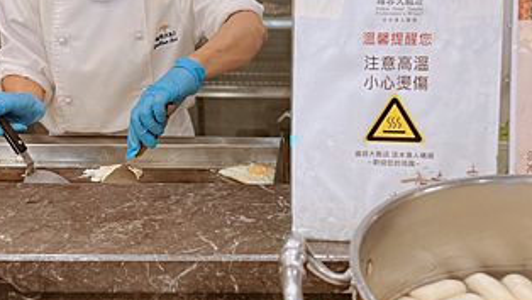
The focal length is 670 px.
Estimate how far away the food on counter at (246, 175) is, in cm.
173.5
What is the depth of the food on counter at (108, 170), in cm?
171.5
